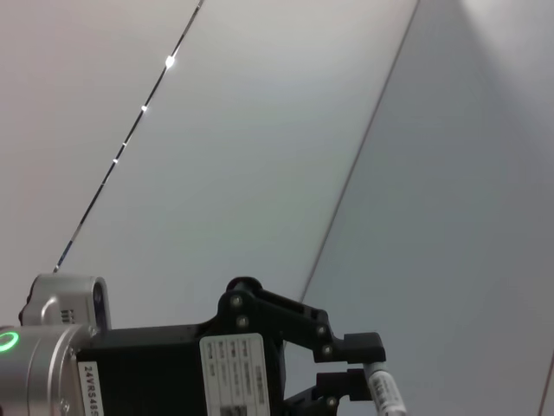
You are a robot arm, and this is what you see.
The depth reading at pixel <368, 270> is 0.762 m.
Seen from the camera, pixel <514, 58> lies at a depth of 0.743 m.
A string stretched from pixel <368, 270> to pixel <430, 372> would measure 0.190 m.
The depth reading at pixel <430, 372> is 0.605 m.
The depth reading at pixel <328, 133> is 0.891 m.
